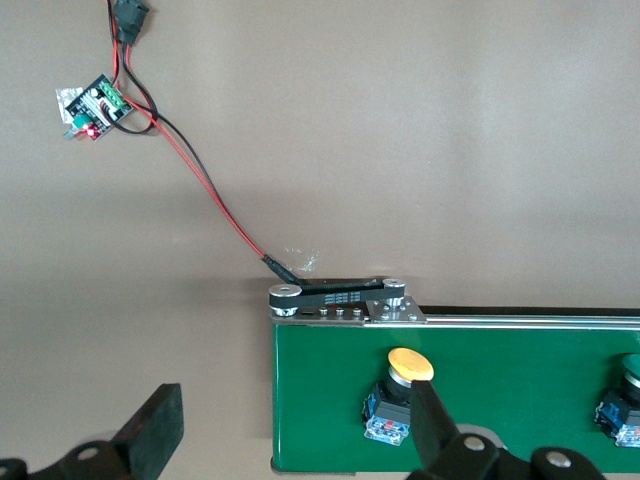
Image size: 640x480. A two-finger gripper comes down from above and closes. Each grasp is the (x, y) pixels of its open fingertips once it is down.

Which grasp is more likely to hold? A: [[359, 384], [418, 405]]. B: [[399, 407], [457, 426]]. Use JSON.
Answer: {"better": "A", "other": "finger_hits_object"}

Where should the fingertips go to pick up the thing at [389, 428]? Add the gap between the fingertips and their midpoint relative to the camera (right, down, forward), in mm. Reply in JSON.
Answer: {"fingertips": [[357, 391], [415, 404]], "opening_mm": 54, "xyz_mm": [56, 135, 339]}

